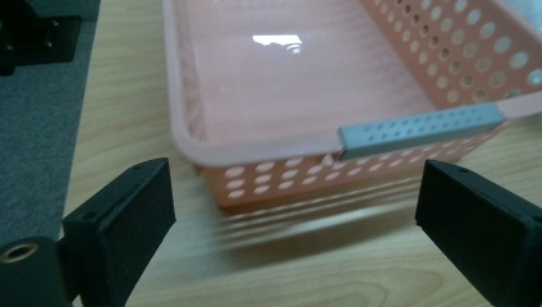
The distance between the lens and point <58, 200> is 0.808 meters.
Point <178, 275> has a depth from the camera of 0.162 meters.
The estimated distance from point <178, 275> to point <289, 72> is 0.186 meters.
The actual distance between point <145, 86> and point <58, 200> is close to 0.797 meters.
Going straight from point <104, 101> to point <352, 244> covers 0.218 meters.
